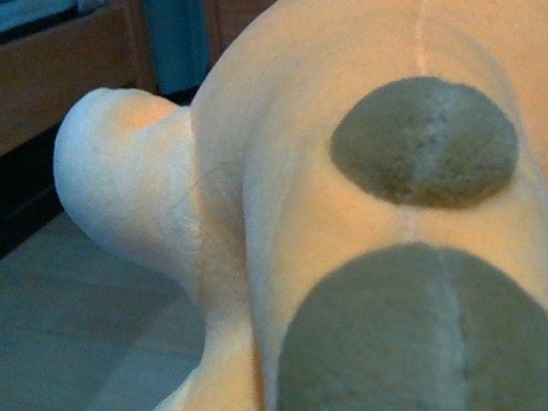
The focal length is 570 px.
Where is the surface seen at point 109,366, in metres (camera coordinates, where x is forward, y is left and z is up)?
(0.975, 0.266, -0.260)

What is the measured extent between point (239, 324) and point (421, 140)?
0.232ft

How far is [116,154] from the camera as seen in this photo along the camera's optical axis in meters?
0.145

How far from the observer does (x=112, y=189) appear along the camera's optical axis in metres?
0.142

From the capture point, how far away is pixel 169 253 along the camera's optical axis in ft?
0.439

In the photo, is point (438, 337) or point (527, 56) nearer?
point (438, 337)

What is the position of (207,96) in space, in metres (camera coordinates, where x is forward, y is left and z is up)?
(0.131, 0.015, 0.025)

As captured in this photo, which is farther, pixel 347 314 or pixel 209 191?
pixel 209 191

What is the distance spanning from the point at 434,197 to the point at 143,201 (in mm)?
88

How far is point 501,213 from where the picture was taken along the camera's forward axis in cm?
6.3

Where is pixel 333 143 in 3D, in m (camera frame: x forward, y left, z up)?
(0.068, -0.007, 0.008)

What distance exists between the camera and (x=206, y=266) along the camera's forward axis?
0.126m

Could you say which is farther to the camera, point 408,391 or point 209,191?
point 209,191

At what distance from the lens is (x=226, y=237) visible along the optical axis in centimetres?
12.1

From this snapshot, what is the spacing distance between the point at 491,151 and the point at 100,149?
111mm

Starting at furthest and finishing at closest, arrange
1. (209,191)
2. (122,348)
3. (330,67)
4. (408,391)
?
(122,348) > (209,191) > (330,67) > (408,391)

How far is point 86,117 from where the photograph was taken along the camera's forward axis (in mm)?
157

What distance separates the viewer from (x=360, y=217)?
6.3 centimetres

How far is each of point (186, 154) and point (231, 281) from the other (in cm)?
3.1

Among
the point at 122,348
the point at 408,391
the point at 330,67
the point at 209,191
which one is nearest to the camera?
the point at 408,391

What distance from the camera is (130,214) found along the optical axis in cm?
13.8
